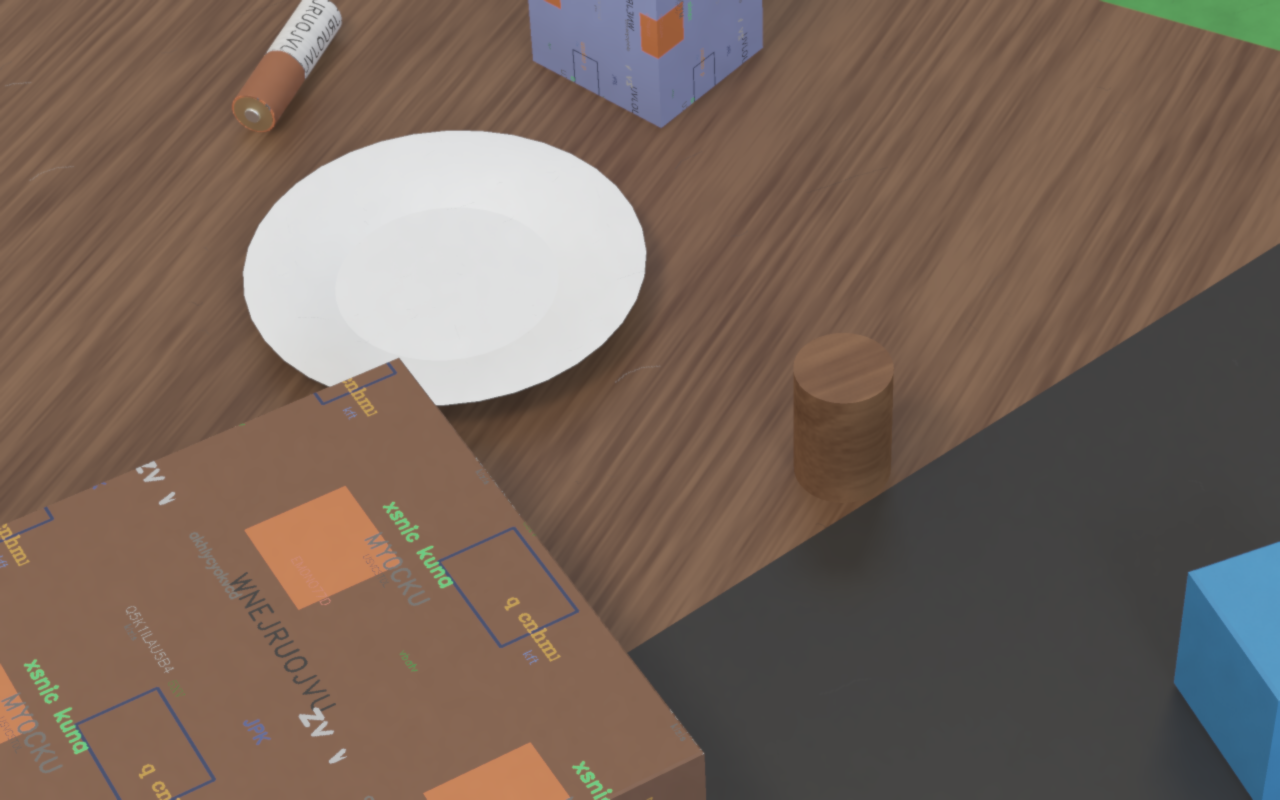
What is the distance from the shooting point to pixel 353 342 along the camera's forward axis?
112.6 cm

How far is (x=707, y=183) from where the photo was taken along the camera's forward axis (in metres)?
1.19

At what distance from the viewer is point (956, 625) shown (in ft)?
3.38

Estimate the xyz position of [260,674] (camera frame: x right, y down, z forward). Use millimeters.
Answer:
(-116, 84, 957)

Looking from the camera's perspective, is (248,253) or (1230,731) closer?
(1230,731)

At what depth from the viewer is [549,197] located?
1.17 m

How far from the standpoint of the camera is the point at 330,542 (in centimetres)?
99.4

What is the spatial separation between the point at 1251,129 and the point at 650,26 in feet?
0.77

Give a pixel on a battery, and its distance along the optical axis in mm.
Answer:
[286, 64], 1222 mm

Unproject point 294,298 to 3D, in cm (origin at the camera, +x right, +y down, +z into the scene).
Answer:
(-12.5, -3.7, 113.7)

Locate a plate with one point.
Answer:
[446,264]

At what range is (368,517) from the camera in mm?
1001

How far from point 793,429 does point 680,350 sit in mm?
57

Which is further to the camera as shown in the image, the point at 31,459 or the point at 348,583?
the point at 31,459

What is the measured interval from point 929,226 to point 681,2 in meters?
0.13

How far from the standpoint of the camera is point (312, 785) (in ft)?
3.04

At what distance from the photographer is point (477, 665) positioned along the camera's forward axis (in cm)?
95.6

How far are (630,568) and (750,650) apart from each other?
54 mm

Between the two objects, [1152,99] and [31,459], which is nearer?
[31,459]
